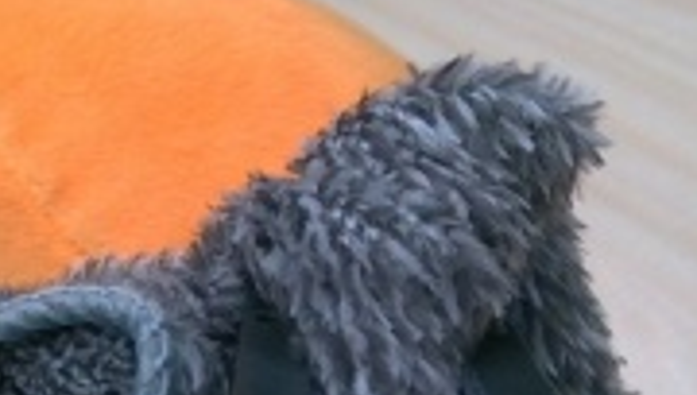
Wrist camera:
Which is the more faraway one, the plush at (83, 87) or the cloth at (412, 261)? The plush.
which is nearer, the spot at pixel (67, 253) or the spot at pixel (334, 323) The spot at pixel (334, 323).
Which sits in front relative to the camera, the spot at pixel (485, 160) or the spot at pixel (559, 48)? The spot at pixel (485, 160).
